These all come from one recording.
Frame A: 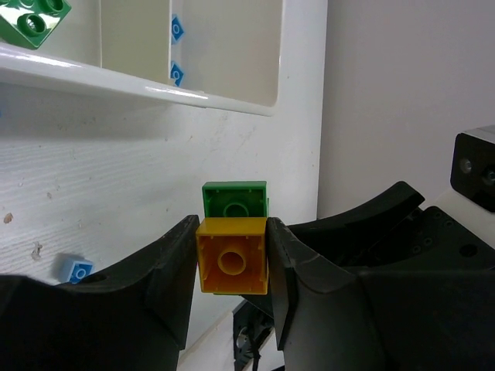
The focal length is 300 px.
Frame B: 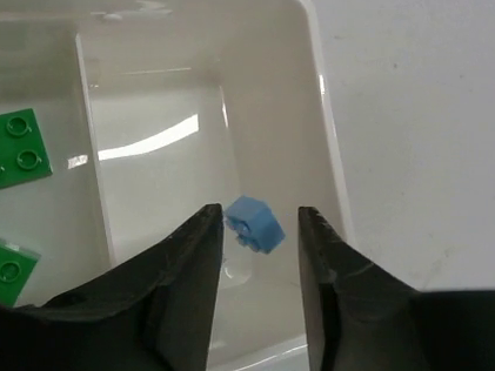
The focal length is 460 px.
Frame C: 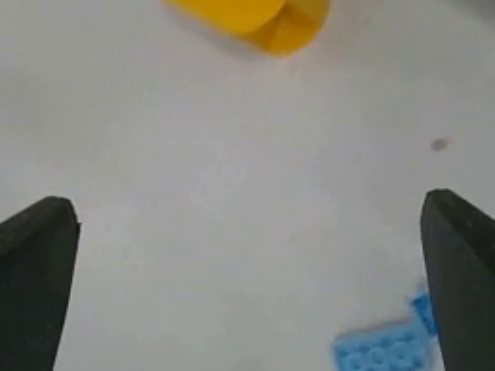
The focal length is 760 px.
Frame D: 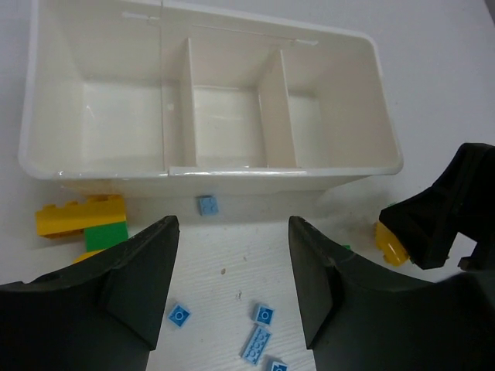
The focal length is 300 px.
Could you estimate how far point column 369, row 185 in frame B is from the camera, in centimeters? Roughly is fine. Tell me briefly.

The depth is 29 centimetres.

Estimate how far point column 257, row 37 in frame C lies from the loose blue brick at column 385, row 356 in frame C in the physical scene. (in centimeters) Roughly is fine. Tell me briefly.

Roughly 12 centimetres in a straight line.

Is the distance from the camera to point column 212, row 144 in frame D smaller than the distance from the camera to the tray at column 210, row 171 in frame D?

No

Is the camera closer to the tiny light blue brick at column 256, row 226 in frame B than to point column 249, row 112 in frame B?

Yes

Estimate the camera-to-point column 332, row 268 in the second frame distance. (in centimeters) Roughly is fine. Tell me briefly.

Roughly 9 centimetres.

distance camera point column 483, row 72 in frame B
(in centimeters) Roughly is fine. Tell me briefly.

33 centimetres, roughly.

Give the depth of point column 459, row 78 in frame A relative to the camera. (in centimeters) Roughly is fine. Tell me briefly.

It's 52 centimetres away.

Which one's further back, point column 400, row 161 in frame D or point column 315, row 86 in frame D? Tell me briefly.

Looks like point column 315, row 86 in frame D.

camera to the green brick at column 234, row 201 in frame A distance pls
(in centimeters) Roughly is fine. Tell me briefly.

Roughly 15 centimetres from the viewpoint.

